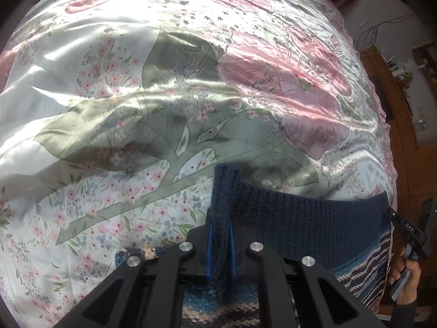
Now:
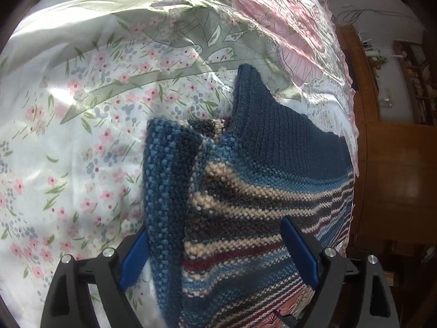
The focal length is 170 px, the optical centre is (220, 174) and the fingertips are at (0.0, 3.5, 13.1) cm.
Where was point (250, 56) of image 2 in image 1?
[240, 150]
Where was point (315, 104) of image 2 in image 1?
[339, 175]
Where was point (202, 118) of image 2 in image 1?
[176, 241]
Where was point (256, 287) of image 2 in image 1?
out of view
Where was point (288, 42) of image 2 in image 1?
[301, 103]
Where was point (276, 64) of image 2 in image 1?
[281, 145]
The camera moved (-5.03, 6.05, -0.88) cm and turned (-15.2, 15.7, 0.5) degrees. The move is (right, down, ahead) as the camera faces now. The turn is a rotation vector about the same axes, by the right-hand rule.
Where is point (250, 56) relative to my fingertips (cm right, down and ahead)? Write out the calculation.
Same point in image 1: (240, 150)
Lens distortion: too large to triangulate
Estimated depth: about 13.4 cm
Right of the camera: about 3.0 cm
Down from the camera: about -11.5 cm
From the fingertips = (right, down, depth) - fingertips = (3.0, -11.5, 13.4) - (0.0, 3.5, 13.1) = (3.0, -15.0, 0.3) cm
Between the fingers? no
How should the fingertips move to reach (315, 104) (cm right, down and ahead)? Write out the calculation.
Same point in image 1: (339, 175)
Lens distortion: large, but it mostly cancels out here
Corrected for the turn = (339, 175) rotated by (15.2, -15.7, -0.5) degrees = (282, 131)
Shift in x = 282 - 315 = -33 px
Pixels from centre = 282 - 220 = 62 px
Depth = (focal length * move right - pixels from centre * move ahead) / shift = (170 * (-5.03) - 62 * (-0.88)) / (-33) = (-855.1 - (-54.56)) / (-33) = -800.54 / (-33) = 24.3 cm
Right of the camera: about 16.6 cm
Down from the camera: about -12.1 cm
From the fingertips = (right, down, depth) - fingertips = (16.6, -12.1, 24.3) - (0.0, 3.5, 13.1) = (16.6, -15.6, 11.2) cm
Between the fingers? no
